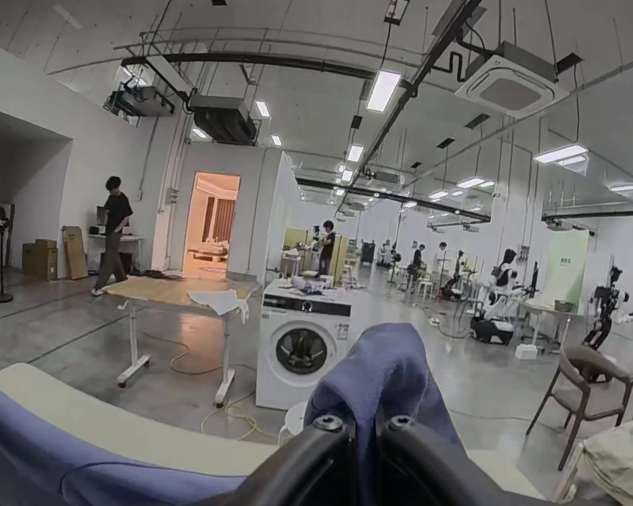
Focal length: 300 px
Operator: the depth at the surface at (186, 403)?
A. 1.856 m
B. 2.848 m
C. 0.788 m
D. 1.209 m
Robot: A. 1.856 m
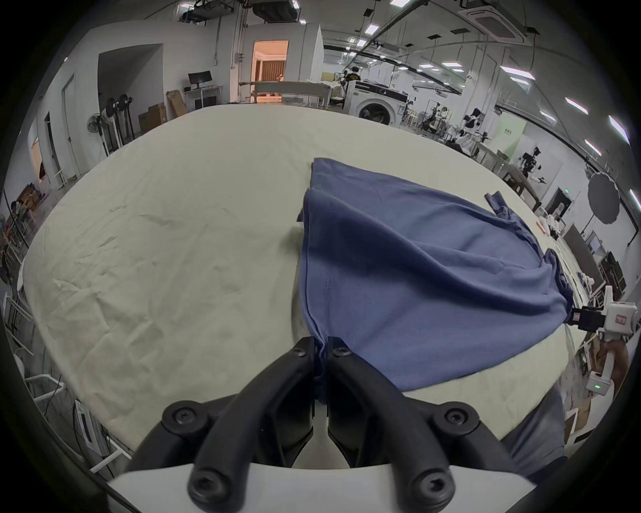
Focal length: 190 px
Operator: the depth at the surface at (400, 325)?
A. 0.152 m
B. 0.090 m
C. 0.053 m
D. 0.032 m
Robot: A. 0.152 m
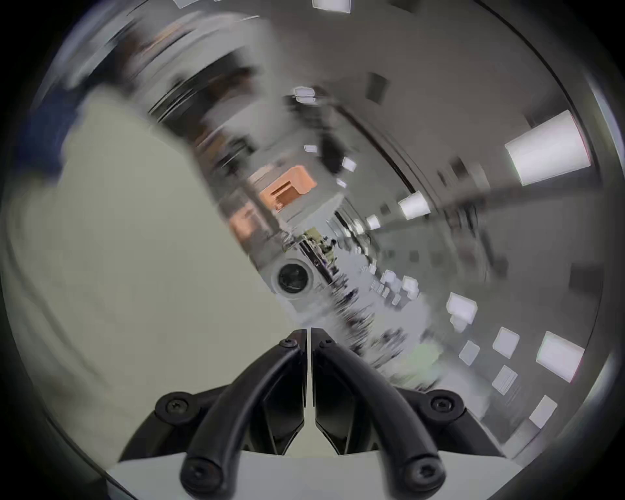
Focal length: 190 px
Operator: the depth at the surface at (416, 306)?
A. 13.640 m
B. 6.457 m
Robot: B. 6.457 m
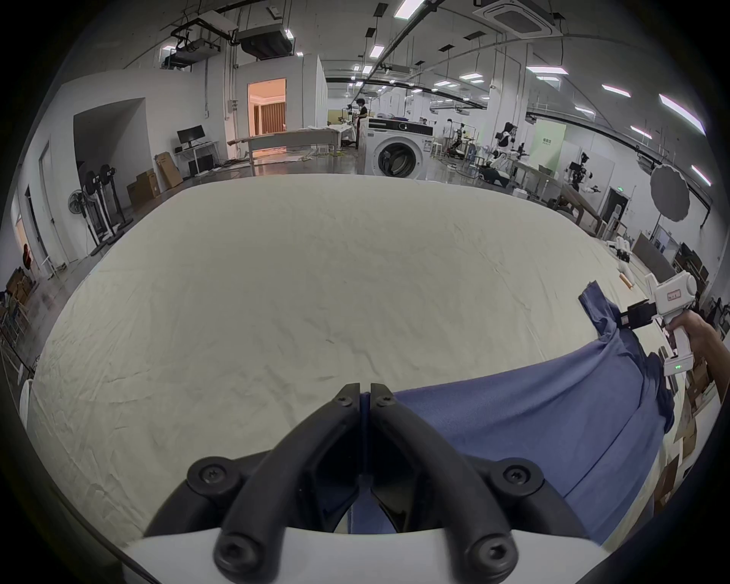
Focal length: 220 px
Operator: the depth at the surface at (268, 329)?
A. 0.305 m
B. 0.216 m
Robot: B. 0.216 m
